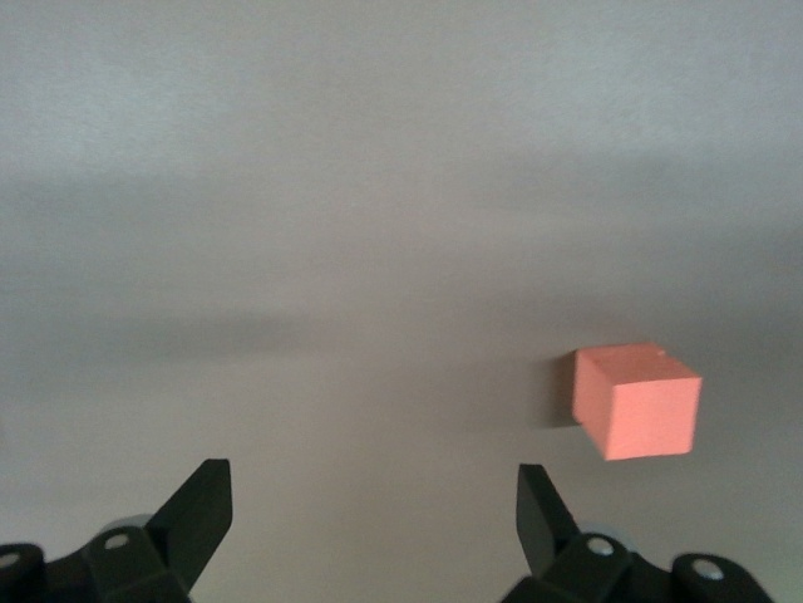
Q: How far forward, along the gripper's axis, is the small matte orange foam cube at pixel x=636, y=395 from the tips of the jaws? Measure in centimeters. Just the number.
A: 15.4
